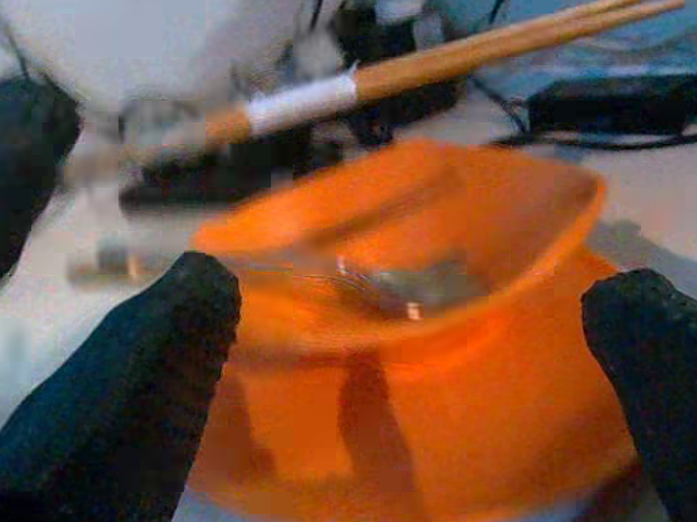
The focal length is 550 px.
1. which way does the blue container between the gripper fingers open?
The container between the fingers is orange, not blue, and its opening faces up toward the camera.
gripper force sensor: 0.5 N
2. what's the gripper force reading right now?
The gripper force sensor reads 0.5 N.
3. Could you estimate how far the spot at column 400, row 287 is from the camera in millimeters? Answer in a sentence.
Looking through the camera, the spot at column 400, row 287 is about 266 mm away.
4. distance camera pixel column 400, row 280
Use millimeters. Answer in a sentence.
Pixel column 400, row 280 appears at a camera distance of 270 mm.
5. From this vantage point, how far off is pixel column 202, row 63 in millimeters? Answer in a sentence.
The distance between the lens and pixel column 202, row 63 is 679 mm.
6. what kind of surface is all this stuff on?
It's a cluttered, pale, whitish surface that looks like a tabletop.
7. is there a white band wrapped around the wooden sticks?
Yes, the wooden sticks have a white band around them.
